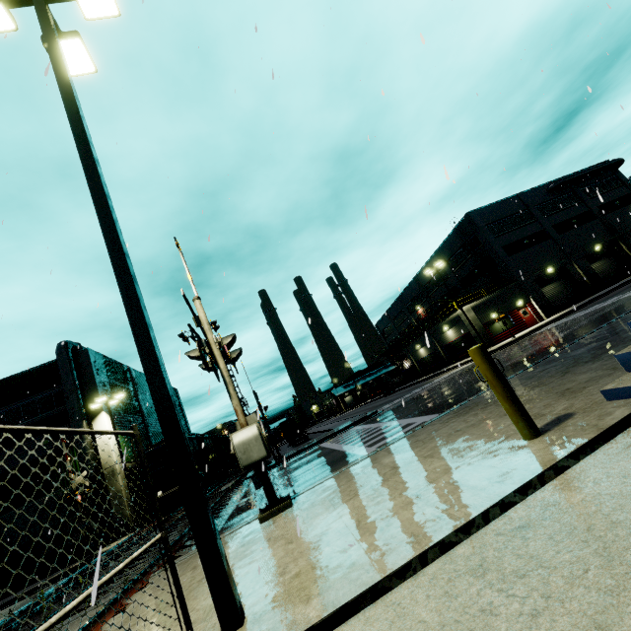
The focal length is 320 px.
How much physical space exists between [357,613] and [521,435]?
2673mm

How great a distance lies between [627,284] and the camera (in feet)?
95.4

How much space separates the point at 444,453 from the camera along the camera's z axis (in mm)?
4812

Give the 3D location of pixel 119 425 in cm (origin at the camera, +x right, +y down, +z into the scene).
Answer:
(-1702, 956, 2744)

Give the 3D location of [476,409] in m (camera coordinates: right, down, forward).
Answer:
(3.42, 2.00, 6.70)

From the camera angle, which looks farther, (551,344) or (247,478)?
(247,478)

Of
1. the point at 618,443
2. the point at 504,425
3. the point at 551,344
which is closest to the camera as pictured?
the point at 618,443

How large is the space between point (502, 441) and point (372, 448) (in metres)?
6.65

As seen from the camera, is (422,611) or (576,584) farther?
(422,611)

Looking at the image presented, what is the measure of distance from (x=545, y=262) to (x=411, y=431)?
127 ft

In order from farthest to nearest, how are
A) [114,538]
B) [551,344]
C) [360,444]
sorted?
[114,538] > [551,344] > [360,444]

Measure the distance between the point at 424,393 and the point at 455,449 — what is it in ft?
55.8

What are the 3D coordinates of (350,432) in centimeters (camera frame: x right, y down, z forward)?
(218, 726, 1961)

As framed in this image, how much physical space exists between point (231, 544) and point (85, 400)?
86.6 ft

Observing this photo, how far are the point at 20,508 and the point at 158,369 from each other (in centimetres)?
3009

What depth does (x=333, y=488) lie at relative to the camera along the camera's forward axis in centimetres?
605

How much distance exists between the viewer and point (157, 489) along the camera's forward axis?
23.6m

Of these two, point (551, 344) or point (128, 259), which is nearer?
point (128, 259)

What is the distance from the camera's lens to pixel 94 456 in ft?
76.4

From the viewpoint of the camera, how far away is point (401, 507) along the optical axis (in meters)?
3.58

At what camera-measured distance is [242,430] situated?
663 centimetres

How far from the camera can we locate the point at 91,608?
6008 mm

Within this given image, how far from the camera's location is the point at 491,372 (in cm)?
387
